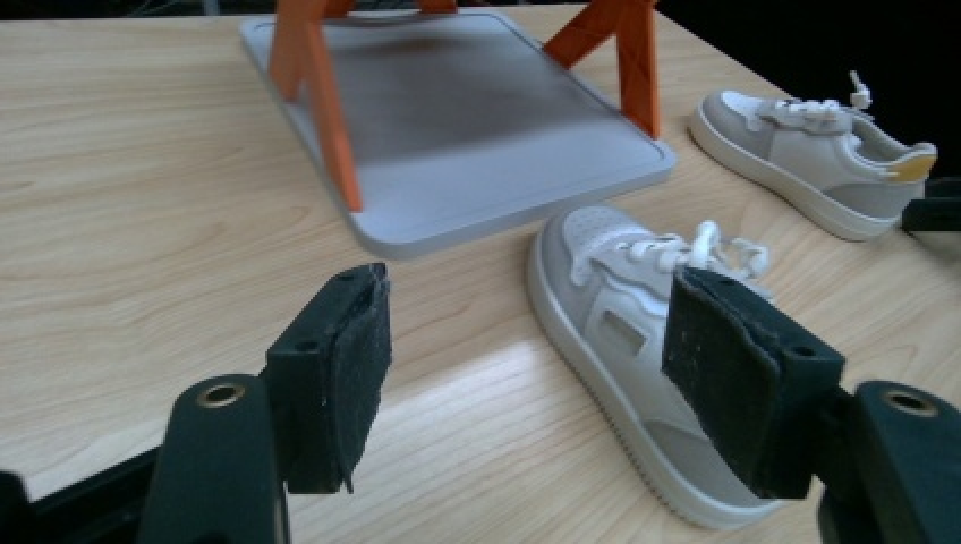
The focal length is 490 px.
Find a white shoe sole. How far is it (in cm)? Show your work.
Pixel: (853, 225)
Edges: (689, 125), (879, 234)
Apparent size = sqrt((879 - 689)^2 + (234 - 125)^2) = 219 px
Real size: about 15.4 cm
Distance from the camera = focal length * real size / apparent size = 490 * 15.4 / 219 = 34.5 cm
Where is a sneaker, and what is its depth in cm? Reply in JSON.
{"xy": [601, 264], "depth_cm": 21.1}
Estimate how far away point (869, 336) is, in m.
0.28
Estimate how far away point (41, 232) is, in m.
0.22
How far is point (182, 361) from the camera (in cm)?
19.6
